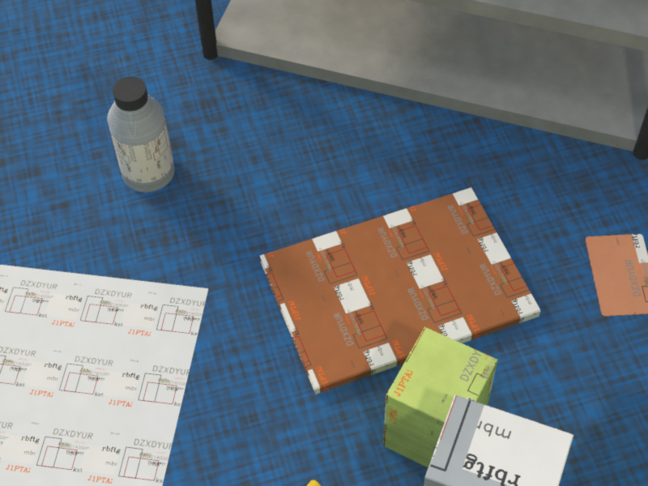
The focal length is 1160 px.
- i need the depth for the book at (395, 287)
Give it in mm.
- The range from the camera to the book at (395, 287) is 1047 mm.
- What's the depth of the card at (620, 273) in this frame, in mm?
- The camera is separated from the card at (620, 273) by 1063 mm.
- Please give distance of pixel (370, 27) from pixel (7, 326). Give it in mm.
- The Euclidean distance from pixel (370, 27) to pixel (7, 326) measures 483 mm.
